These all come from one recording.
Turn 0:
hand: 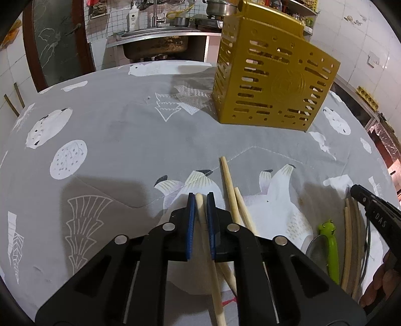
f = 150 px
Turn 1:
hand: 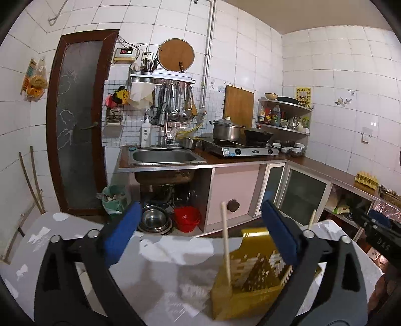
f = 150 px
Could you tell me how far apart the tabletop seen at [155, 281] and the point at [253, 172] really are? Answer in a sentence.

The 3D distance between the tabletop seen at [155, 281] and the point at [253, 172] comes to 126.0 cm.

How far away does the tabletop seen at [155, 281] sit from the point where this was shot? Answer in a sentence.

The estimated depth of the tabletop seen at [155, 281] from the camera is 22.8 cm.

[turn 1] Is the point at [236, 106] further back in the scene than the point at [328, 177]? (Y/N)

Y

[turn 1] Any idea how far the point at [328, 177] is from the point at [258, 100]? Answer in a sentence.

Measured point to point, the point at [328, 177] and the point at [258, 100] are 128.8 cm apart.

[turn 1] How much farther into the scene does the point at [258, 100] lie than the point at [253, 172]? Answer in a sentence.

From the camera, the point at [258, 100] is more distant than the point at [253, 172] by 46.9 cm.

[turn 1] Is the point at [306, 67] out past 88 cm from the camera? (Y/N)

Y

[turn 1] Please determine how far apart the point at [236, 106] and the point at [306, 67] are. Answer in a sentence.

The 3D distance between the point at [236, 106] and the point at [306, 67] comes to 129.8 cm.

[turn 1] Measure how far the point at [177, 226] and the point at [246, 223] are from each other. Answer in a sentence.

The point at [246, 223] lies at a distance from the point at [177, 226] of about 73.0 cm.

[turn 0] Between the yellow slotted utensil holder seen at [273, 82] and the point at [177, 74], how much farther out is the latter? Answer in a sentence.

The front-to-back separation from the yellow slotted utensil holder seen at [273, 82] back to the point at [177, 74] is 11.3 cm.

